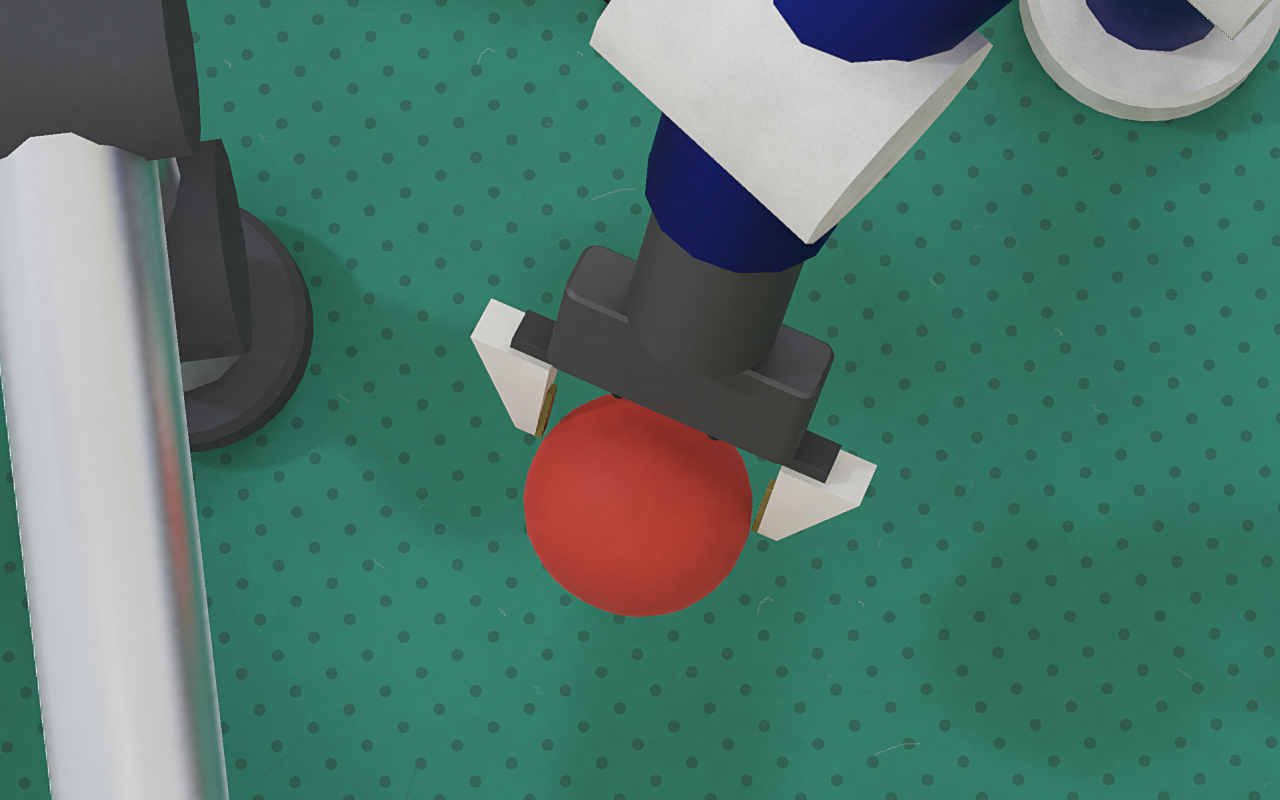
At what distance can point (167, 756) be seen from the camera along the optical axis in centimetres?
113.7

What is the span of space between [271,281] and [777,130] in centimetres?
42.6

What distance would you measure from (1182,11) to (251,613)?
1.398 feet

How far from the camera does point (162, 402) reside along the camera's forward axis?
1131mm

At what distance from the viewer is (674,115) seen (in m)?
1.00

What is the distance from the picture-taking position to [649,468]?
1156 mm

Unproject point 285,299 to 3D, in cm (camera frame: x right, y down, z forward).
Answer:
(-13.6, -3.9, 135.5)

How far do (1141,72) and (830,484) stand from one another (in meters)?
0.30

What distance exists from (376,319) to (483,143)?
8.2 centimetres

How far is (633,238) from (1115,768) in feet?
0.92

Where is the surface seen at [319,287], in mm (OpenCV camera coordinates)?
(-127, -44, 1391)

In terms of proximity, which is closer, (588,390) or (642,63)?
(642,63)

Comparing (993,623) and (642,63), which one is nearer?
(642,63)

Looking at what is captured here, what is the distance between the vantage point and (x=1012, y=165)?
139.2 centimetres

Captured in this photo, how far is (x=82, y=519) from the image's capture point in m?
1.12

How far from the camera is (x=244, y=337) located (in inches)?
47.51

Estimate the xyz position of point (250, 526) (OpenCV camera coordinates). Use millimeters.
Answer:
(-153, 50, 1381)

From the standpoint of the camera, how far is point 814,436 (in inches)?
45.06

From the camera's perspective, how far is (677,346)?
1086 mm

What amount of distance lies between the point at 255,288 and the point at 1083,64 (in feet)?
1.09
